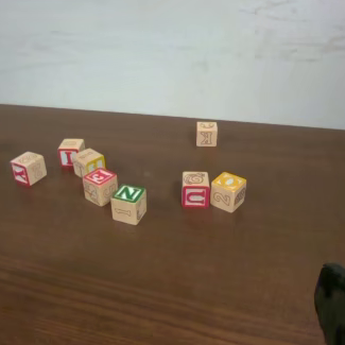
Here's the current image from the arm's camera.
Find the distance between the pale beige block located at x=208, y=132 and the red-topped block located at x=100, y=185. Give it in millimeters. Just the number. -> 204
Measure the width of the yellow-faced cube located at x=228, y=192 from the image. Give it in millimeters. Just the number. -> 42
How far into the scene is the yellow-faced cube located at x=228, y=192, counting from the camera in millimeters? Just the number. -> 384
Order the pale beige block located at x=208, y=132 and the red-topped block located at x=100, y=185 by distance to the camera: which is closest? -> red-topped block
